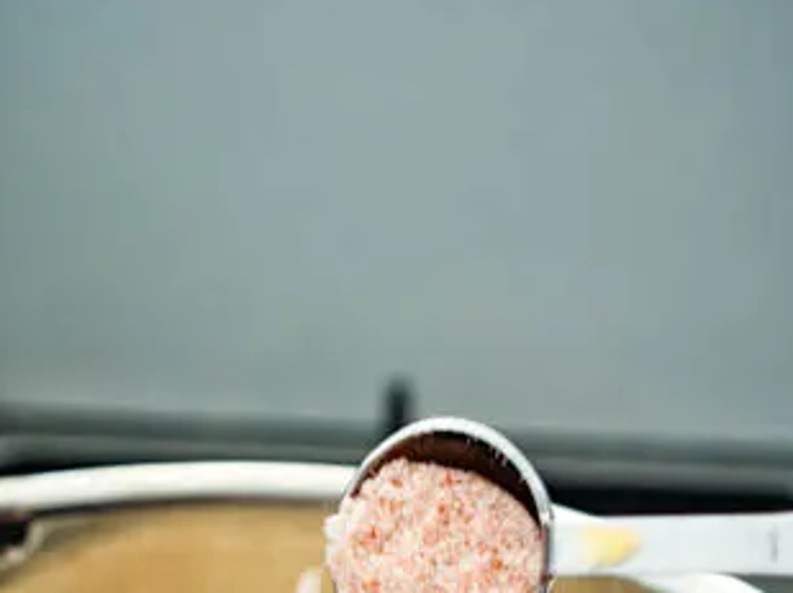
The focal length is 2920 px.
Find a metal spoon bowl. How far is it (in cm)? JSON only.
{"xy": [486, 465], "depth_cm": 35.0}
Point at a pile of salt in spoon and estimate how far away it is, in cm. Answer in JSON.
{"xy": [434, 571], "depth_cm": 35.5}
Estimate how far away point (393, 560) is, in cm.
35.8
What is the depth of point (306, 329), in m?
0.494
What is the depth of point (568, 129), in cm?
47.4
